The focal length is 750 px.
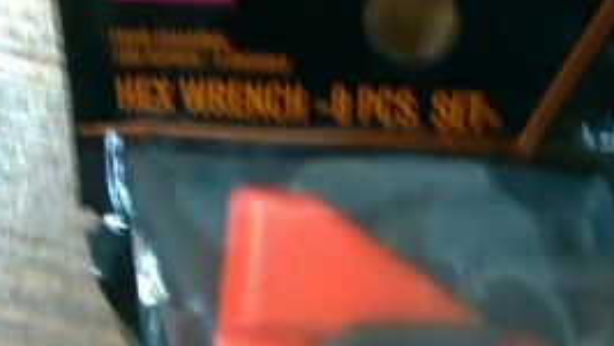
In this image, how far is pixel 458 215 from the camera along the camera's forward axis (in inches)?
3.35

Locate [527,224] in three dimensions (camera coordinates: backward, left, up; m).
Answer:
(-0.086, -0.026, -0.006)

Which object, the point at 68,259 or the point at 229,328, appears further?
the point at 68,259

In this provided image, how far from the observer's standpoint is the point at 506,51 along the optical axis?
88 millimetres

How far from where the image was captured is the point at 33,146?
10.4cm

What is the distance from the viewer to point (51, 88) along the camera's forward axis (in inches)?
4.08

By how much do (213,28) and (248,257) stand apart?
2.8 cm

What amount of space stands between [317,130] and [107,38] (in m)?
0.03

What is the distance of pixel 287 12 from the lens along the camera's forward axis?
0.293 ft

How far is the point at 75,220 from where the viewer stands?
0.340 feet

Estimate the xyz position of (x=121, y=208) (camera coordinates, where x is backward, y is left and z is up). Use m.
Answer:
(-0.095, 0.023, -0.004)

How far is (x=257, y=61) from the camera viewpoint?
90 millimetres

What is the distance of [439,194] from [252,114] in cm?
2.4

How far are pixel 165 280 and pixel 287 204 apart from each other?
0.02m

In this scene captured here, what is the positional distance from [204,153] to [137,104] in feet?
0.03

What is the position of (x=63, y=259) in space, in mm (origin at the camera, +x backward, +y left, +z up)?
(-104, 33, -12)

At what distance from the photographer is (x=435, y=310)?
79mm

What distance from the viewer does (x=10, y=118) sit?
10.4cm

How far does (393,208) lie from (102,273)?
4.2 centimetres
